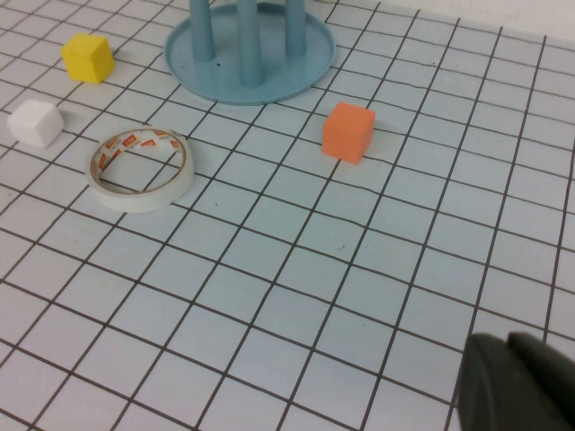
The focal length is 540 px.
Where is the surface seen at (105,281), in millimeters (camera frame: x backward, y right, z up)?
(-416, -134, -45)

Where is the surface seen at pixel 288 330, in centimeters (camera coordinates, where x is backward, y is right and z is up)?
(-38.7, 0.6, -7.7)

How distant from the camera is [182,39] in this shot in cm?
61.7

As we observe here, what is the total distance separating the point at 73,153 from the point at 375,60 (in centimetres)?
32.9

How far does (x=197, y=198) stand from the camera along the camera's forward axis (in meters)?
0.47

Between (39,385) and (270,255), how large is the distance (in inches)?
7.31

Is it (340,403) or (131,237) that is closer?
(340,403)

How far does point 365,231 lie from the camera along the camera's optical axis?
443 millimetres

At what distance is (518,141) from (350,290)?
0.24 meters

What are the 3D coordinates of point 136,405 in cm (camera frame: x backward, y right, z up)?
(-35.5, -9.4, -11.9)

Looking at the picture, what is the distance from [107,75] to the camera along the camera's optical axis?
22.79 inches

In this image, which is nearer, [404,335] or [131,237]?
[404,335]

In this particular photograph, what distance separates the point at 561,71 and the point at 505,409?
1.939 feet

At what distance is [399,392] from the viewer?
14.06 inches

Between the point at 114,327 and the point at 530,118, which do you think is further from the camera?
the point at 530,118

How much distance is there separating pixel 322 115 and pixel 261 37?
0.15 metres

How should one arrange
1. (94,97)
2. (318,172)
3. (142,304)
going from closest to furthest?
(142,304)
(318,172)
(94,97)

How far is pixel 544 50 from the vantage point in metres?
0.60

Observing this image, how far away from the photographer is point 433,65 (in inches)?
23.08

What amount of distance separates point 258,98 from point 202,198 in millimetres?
141

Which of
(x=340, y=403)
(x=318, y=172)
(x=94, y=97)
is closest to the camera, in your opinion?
(x=340, y=403)

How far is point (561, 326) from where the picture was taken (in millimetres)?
388

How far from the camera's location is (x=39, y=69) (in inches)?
23.28
